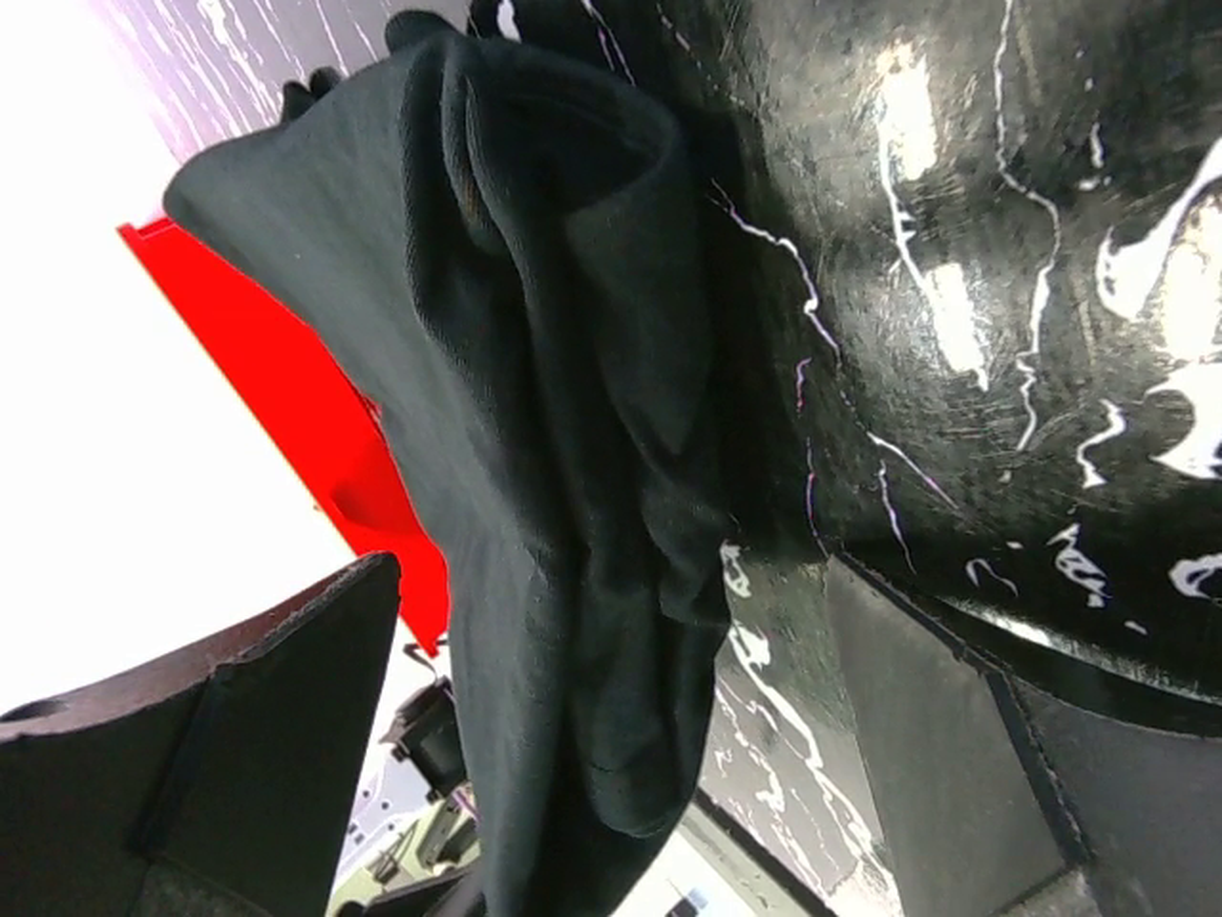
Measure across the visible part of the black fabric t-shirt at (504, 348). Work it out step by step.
Real size: about 16.3 cm
Edges: (375, 66), (698, 769)
Size in the image = sqrt((698 - 375)^2 + (769 - 66)^2) = 774 px
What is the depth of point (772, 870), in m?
0.41
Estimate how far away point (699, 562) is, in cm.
14.2
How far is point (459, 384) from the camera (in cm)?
12.6
